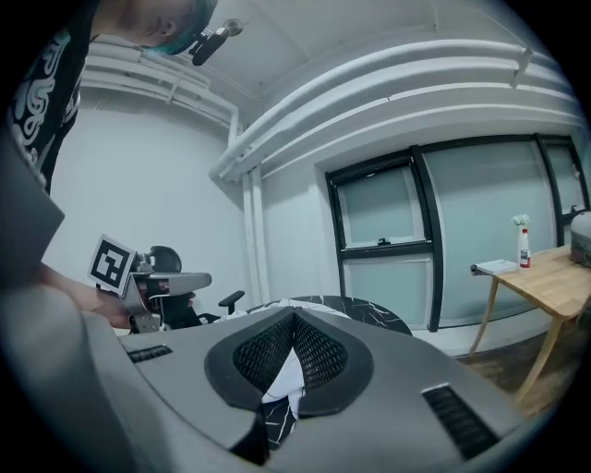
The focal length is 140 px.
Prompt: Am I right that point <286, 149> is closer to the camera than point <179, 308>, or not? (yes/no)
Response: no

Prompt: Am I right that point <316, 256> is closer to the camera than point <212, 193>, or not? (yes/no)
Response: yes

Prompt: Am I right that point <208, 219> is closer to the camera than point <375, 255>, or not? (yes/no)
Response: no

Prompt: how far away is point <359, 242> from the camera in this shot
Response: approx. 1.31 meters

